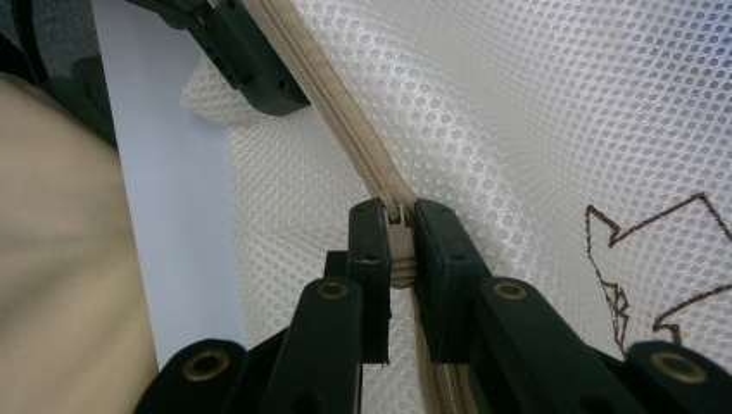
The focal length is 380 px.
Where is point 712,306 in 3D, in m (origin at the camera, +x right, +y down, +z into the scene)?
(0.111, 0.032, 0.119)

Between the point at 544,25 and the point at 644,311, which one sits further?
the point at 544,25

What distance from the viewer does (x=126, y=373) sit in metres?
0.18

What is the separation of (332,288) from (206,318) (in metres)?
0.13

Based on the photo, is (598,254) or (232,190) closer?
(598,254)

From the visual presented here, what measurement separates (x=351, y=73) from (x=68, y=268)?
0.18 meters

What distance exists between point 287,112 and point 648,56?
5.26 inches

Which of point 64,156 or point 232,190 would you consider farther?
point 64,156

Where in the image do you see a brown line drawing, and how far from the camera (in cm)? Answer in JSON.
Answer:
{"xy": [656, 250], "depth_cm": 12.7}

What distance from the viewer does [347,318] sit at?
0.06m

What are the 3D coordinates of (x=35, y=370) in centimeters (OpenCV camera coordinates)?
(-15.1, 7.5, 17.1)

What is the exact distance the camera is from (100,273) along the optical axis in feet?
0.62

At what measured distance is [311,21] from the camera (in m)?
0.10

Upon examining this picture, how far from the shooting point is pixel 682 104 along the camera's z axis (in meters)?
0.13

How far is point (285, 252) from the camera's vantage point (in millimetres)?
139

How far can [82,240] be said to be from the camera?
18.9 centimetres

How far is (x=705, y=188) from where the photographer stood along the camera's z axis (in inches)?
4.81

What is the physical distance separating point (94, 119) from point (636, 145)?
28.6 cm
